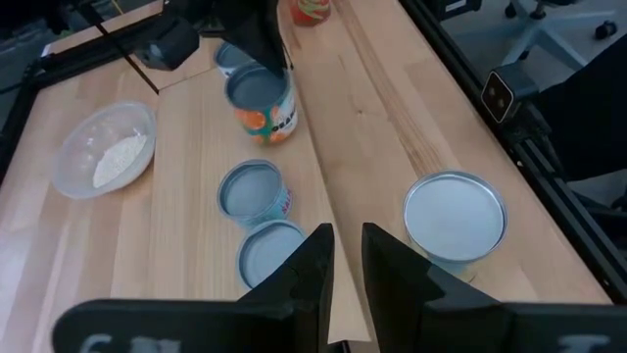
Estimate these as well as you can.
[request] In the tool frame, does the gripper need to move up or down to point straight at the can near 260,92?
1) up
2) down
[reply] 1
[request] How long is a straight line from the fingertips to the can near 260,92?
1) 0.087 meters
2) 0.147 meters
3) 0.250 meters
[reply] 3
